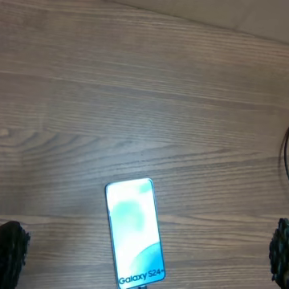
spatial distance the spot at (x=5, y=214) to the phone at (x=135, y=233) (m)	0.188
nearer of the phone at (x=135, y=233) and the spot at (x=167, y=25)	phone at (x=135, y=233)
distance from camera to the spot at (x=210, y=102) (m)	0.495
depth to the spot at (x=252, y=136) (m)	0.506
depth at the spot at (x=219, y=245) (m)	0.445
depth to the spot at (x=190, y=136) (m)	0.470
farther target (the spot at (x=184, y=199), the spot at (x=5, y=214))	spot at (x=184, y=199)
